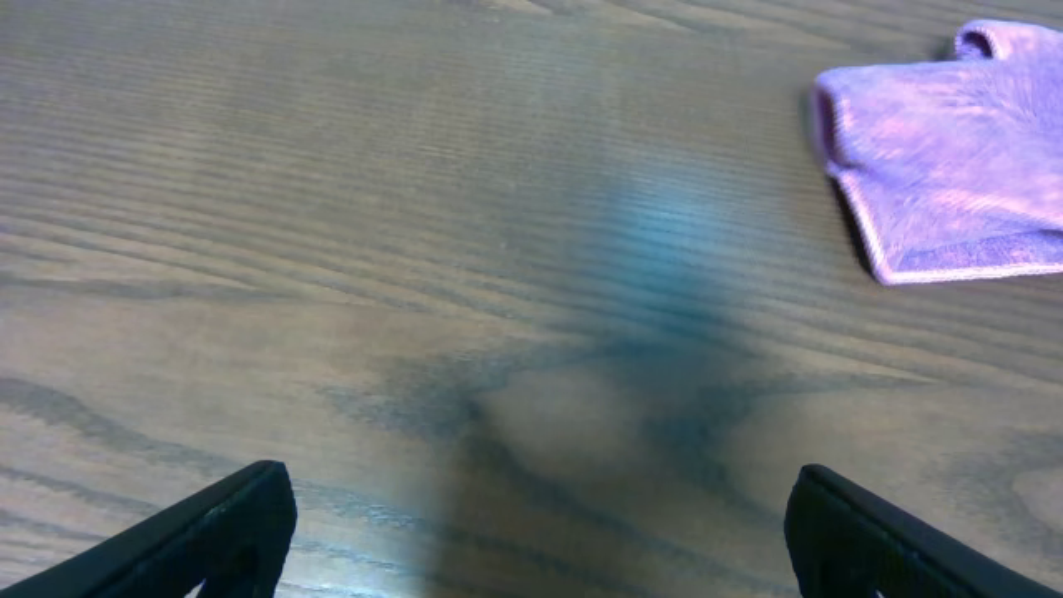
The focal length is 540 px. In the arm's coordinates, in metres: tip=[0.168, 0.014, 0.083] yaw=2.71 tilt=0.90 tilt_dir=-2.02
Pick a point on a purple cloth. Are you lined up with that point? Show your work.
Purple cloth: pixel (939, 132)
Spot straight below the gripper: (522, 522)
Error right in the image: about 0.166 m
Error up in the image: about 0.146 m
Image right, in the arm's axes = (cos(yaw), sin(yaw)) = (cos(2.71), sin(2.71)) = (-0.908, 0.418)
Image up, in the arm's axes = (-sin(yaw), cos(yaw)) = (-0.418, -0.908)
Move = error right * image right + error up * image up = 0.166 * (-0.908, 0.418) + 0.146 * (-0.418, -0.908) = (-0.212, -0.063) m
New position = tip + move = (0.168, 0.014) + (-0.212, -0.063) = (-0.044, -0.049) m
Length of the move = sqrt((-0.212)^2 + (-0.063)^2) = 0.221 m
Lined up (within 0.02 m)? 0.221 >= 0.02, so no
